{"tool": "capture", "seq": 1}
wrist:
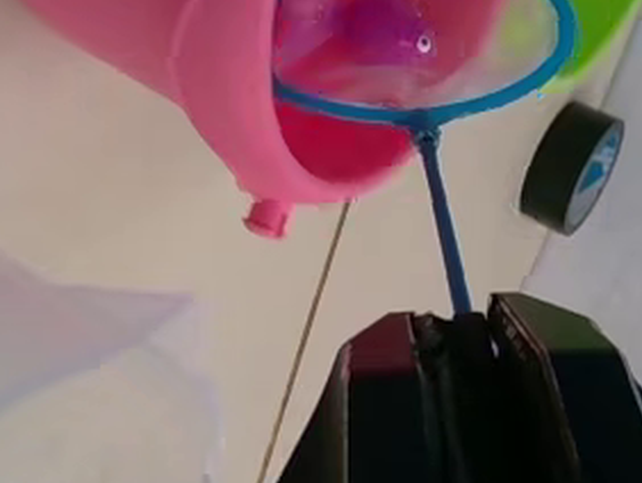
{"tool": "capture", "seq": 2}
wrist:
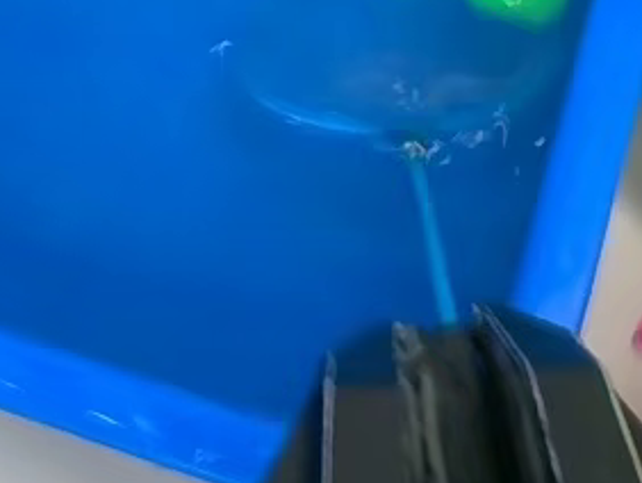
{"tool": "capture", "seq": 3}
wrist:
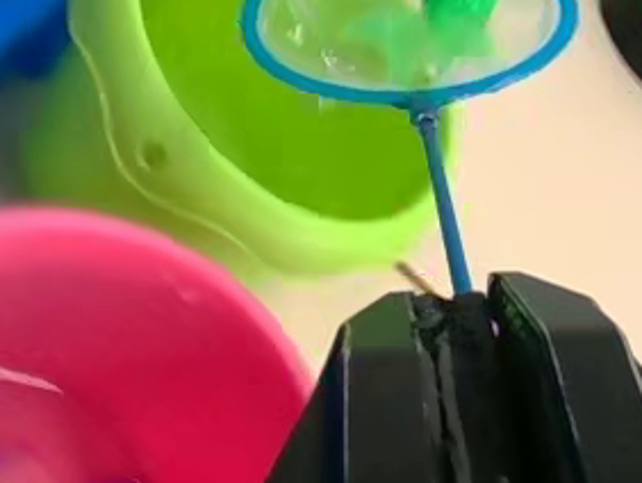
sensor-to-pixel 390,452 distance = 6.4 cm.
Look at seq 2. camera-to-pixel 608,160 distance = 12.5 cm.
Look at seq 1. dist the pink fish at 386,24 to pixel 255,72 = 4.2 cm.
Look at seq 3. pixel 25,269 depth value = 19.7 cm.
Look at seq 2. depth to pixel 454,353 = 7.7 cm.
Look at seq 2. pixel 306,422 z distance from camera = 6.8 cm.
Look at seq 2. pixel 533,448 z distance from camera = 6.3 cm.
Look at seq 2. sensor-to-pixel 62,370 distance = 12.1 cm.
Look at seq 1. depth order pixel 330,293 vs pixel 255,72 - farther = Pixel 330,293.
